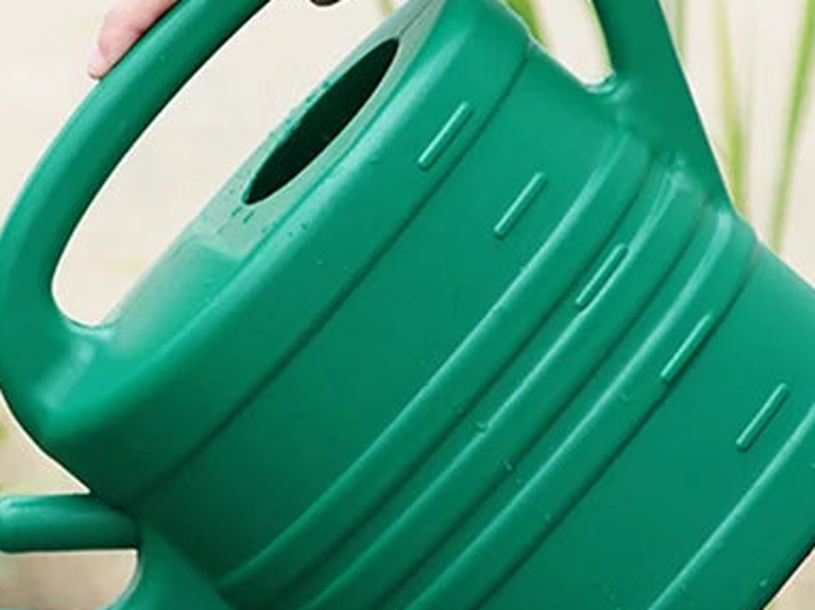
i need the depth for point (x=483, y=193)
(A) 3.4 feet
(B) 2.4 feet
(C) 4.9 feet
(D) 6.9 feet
(C) 4.9 feet
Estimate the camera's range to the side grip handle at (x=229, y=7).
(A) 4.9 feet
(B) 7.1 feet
(A) 4.9 feet
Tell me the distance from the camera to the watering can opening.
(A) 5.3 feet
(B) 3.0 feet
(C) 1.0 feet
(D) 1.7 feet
(A) 5.3 feet
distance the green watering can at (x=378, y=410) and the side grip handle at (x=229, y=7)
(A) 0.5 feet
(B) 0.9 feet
(A) 0.5 feet
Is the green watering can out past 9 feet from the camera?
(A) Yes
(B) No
(B) No
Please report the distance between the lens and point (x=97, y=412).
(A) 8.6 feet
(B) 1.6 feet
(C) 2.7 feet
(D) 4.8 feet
(D) 4.8 feet
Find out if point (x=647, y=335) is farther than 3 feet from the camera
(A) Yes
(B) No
(A) Yes
